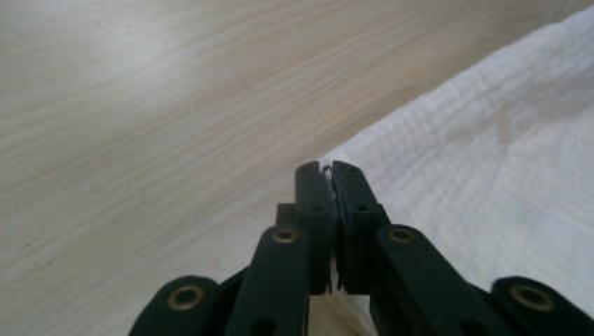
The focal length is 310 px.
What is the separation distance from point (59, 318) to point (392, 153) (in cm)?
14.5

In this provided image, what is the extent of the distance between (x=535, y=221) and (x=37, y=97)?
9.84 inches

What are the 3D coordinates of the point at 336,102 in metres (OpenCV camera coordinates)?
(0.023, -0.039, 0.180)

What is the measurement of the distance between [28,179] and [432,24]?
28.5 centimetres

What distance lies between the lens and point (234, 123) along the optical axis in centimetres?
15.8

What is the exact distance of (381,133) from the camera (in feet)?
0.486

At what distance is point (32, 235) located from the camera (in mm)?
113

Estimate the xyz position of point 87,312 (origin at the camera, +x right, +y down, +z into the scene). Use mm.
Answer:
(-72, 50, 104)

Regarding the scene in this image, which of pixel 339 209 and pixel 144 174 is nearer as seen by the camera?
pixel 339 209

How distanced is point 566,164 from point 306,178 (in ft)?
0.585

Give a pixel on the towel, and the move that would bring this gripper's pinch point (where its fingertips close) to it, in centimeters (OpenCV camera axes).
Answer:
(492,156), offset (10.0, -1.4, 5.6)

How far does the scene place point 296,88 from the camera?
0.591ft

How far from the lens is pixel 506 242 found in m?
0.132

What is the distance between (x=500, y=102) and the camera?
7.09 inches

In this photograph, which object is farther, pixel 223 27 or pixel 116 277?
pixel 223 27

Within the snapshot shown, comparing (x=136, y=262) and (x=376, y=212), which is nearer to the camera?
(x=376, y=212)

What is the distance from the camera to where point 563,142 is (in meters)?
0.188

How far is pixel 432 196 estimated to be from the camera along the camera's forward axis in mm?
141
